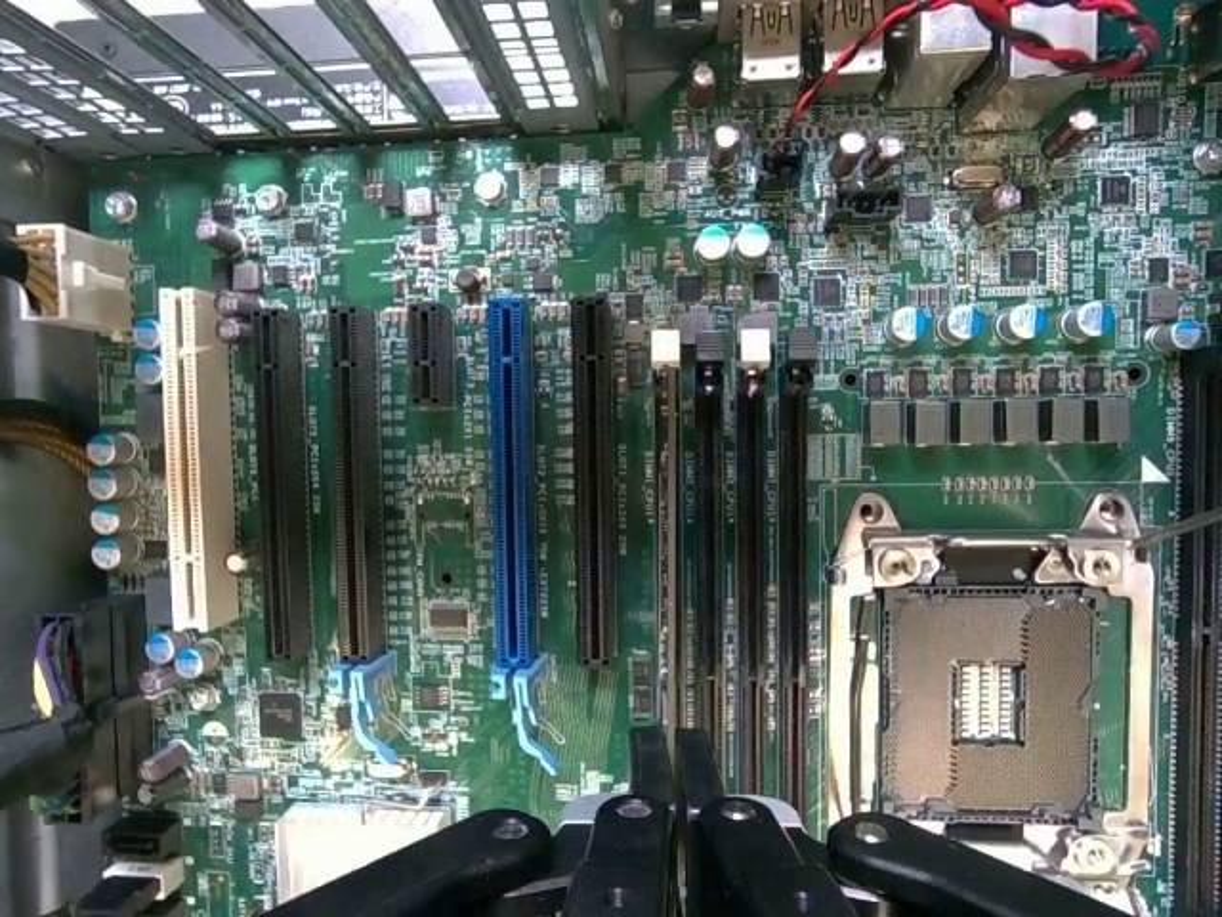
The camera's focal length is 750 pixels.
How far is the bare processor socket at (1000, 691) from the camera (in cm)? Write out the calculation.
Real size ~ 7.9 cm
Edges: (826, 690), (1155, 693)
Size in the image = sqrt((1155 - 826)**2 + (693 - 690)**2) = 329 px
Depth = focal length * real size / size in the image = 750 * 7.9 / 329 = 18.0 cm
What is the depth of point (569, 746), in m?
0.196
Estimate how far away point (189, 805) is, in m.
0.206
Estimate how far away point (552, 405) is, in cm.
19.2
